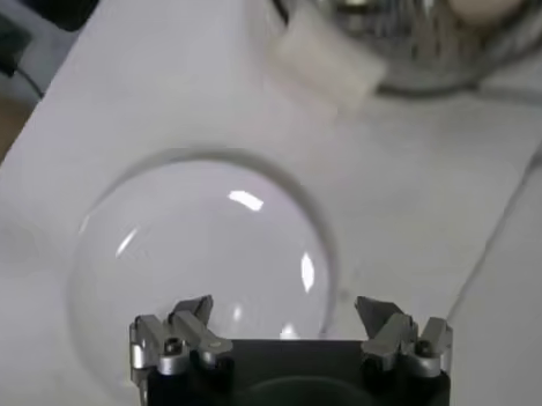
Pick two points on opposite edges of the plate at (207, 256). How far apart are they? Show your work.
True span ≈ 29.5 cm
Opposite edges: (71, 292), (314, 232)
Span in pixels = √((314 − 71)² + (292 − 232)²) = 250 px
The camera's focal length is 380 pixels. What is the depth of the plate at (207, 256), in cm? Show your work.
Depth = focal length × true span / span in pixels = 380 × 29.5 / 250 = 44.8 cm
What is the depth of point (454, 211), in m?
0.51
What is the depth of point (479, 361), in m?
0.53
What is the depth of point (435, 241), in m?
0.51
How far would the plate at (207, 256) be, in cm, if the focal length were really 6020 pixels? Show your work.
Depth = focal length × true span / span in pixels = 6020 × 29.5 / 250 = 710.4 cm
